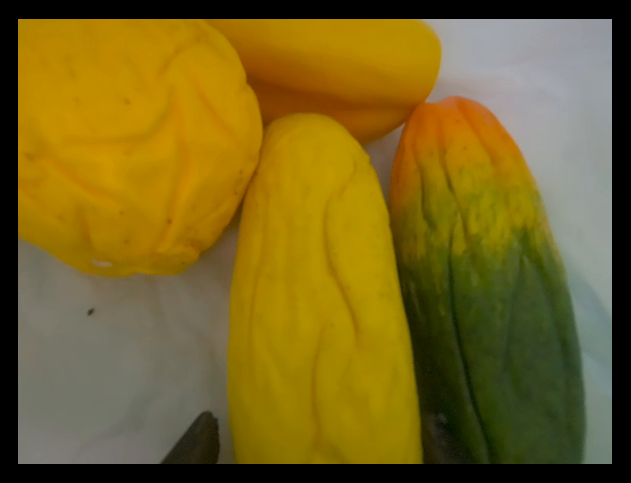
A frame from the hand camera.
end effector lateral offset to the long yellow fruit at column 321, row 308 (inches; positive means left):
-0.1
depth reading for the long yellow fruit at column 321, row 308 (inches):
3.0
